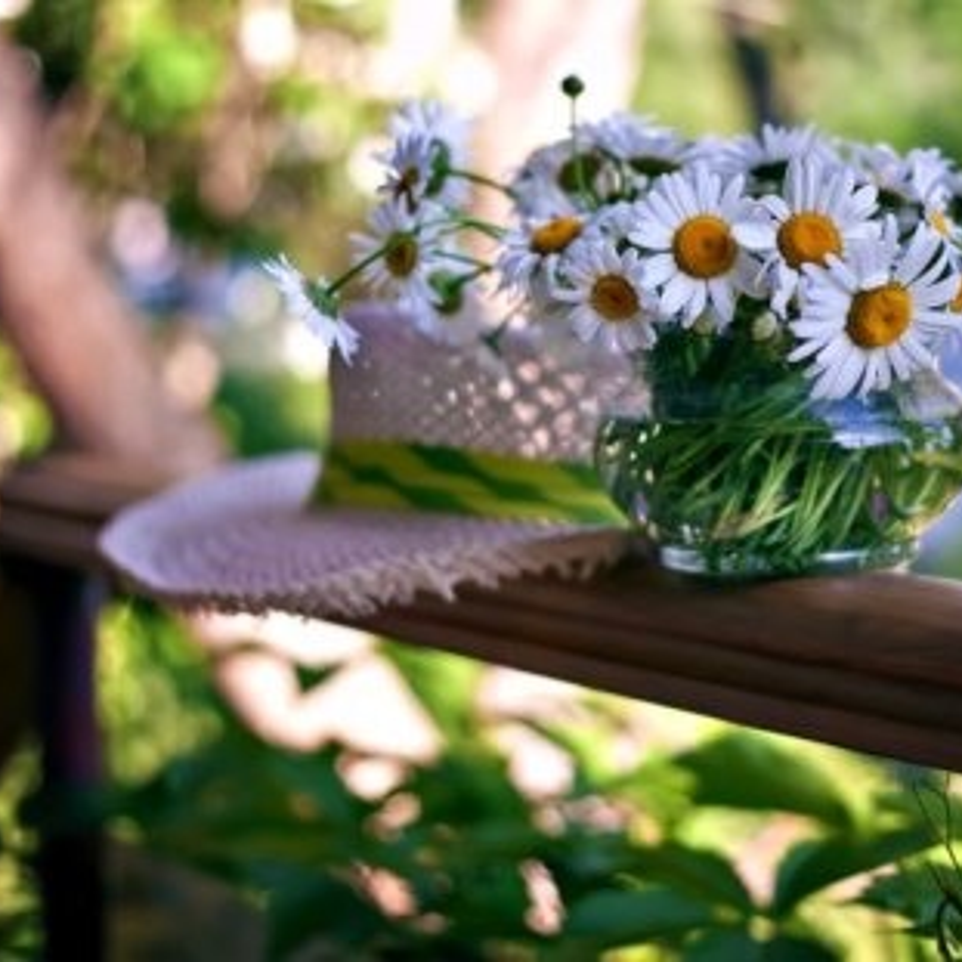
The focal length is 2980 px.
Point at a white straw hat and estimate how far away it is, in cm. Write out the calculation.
Location: (394, 487)
Edge pixels: (122, 573), (623, 388)
Size in the image = √((623 − 122)² + (573 − 388)²) = 534 px
True size ≈ 21.6 cm
Distance = focal length × true size ÷ size in the image = 2980 × 21.6 ÷ 534 = 120.5 cm
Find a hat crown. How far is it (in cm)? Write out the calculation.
Location: (471, 391)
Edge pixels: (332, 378), (626, 391)
Size in the image = √((626 − 332)² + (391 − 378)²) = 294 px
True size ≈ 11.9 cm
Distance = focal length × true size ÷ size in the image = 2980 × 11.9 ÷ 294 = 120.6 cm
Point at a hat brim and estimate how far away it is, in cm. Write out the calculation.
Location: (323, 549)
Edge pixels: (100, 542), (620, 555)
Size in the image = √((620 − 100)² + (555 − 542)²) = 520 px
True size ≈ 20.9 cm
Distance = focal length × true size ÷ size in the image = 2980 × 20.9 ÷ 520 = 119.8 cm
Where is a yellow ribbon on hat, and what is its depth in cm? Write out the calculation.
Location: (462, 484)
Edge pixels: (320, 471), (617, 508)
Size in the image = √((617 − 320)² + (508 − 471)²) = 299 px
True size ≈ 12.1 cm
Distance = focal length × true size ÷ size in the image = 2980 × 12.1 ÷ 299 = 120.6 cm
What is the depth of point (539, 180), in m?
1.125
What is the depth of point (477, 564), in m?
1.130
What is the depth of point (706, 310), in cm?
100.9
